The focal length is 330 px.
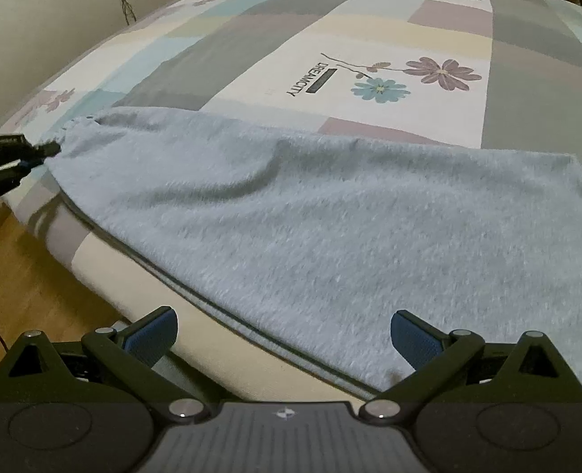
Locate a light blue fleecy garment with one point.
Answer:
(342, 232)

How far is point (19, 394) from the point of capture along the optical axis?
0.156 ft

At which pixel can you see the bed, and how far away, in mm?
[386,39], 455 mm

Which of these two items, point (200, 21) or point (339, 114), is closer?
point (339, 114)

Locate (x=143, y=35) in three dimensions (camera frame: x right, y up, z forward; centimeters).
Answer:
(-40.2, 55.1, 72.8)

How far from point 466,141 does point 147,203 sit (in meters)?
0.320

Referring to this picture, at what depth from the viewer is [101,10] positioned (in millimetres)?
1187

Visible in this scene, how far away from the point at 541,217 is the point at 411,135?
15.0 centimetres

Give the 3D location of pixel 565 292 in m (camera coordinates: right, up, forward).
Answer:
(0.202, -0.041, 0.180)

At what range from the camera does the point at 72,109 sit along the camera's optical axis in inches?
20.29

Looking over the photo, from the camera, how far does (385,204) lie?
0.252 metres

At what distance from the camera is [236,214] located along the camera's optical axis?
0.891 ft

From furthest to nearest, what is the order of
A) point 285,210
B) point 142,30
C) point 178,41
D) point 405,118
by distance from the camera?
1. point 142,30
2. point 178,41
3. point 405,118
4. point 285,210

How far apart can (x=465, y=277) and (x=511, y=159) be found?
13.7cm

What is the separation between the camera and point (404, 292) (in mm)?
209

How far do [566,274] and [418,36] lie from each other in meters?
0.448

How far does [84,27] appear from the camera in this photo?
1.156m

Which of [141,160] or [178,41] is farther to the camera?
[178,41]

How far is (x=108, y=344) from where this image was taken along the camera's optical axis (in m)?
0.080
